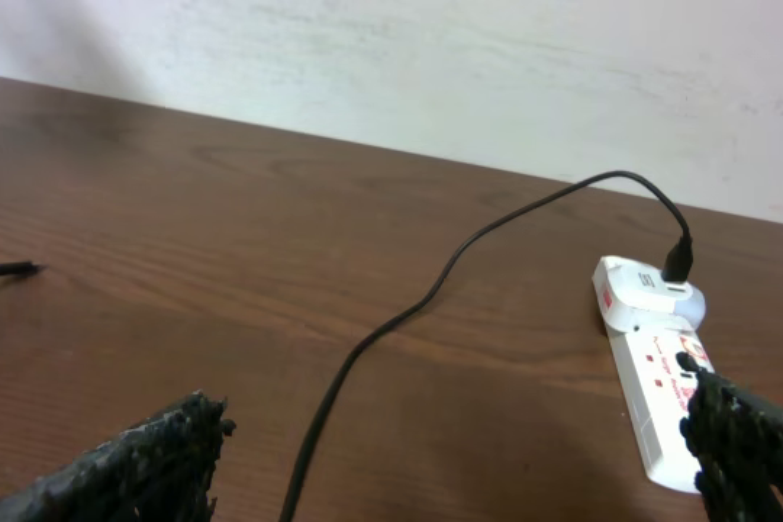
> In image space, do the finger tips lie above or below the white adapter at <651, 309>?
Below.
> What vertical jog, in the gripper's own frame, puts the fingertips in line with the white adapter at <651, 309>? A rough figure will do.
Down: 0.10 m.
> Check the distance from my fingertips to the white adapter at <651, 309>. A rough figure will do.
0.27 m.
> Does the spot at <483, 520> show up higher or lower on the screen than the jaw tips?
Lower.
